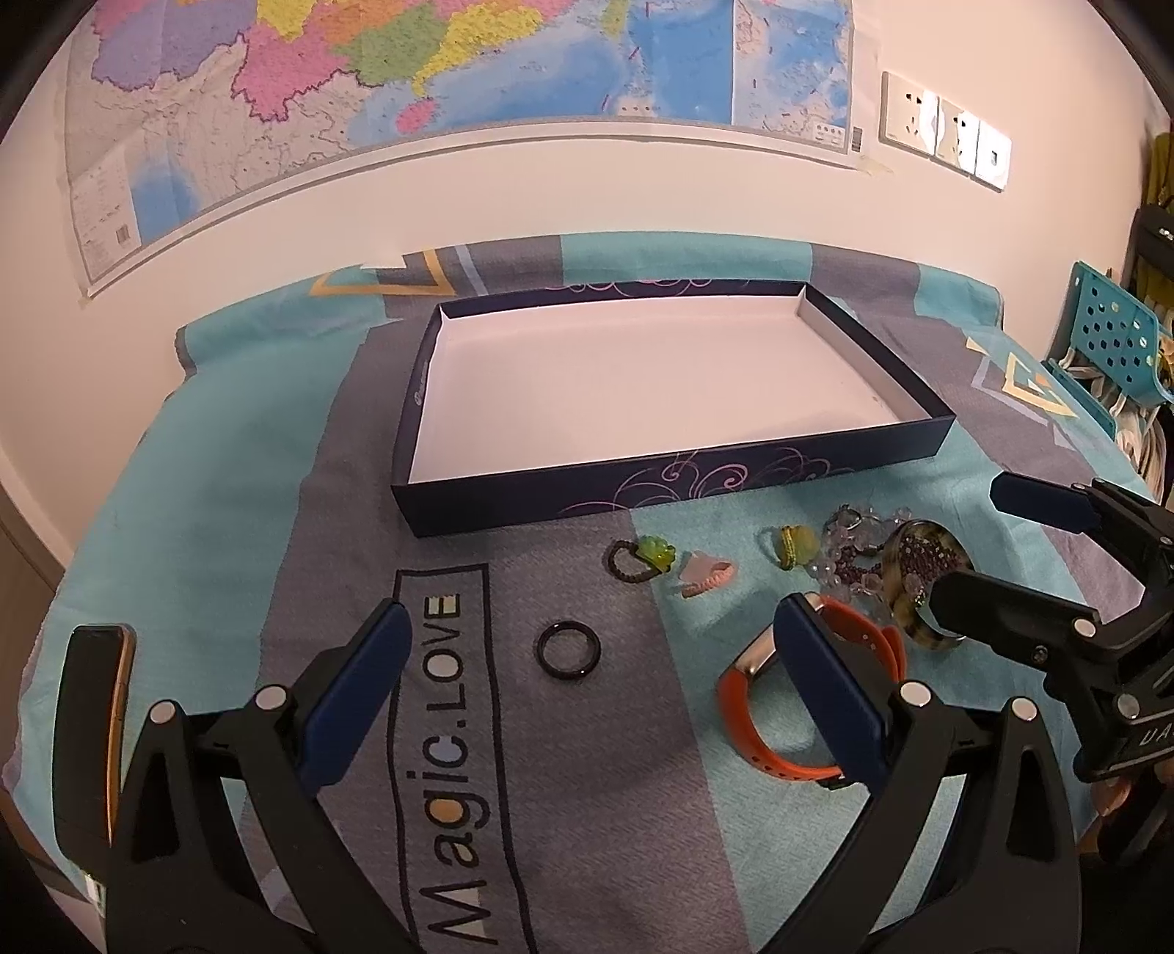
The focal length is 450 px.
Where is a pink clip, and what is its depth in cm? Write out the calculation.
Pixel: (706, 574)
Edges: (681, 571), (725, 585)
Apparent size = √((725 − 681)² + (585 − 571)²) = 46 px
Real size ≈ 1.8 cm
Distance from the camera = focal length × real size ÷ apparent size = 450 × 1.8 ÷ 46 = 17.6 cm
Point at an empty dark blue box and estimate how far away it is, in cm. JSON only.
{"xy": [661, 491], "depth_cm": 19.1}
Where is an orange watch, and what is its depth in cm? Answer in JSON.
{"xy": [741, 710], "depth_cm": 11.9}
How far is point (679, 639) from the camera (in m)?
0.153
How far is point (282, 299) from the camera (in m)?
0.337
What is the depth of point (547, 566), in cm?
17.7
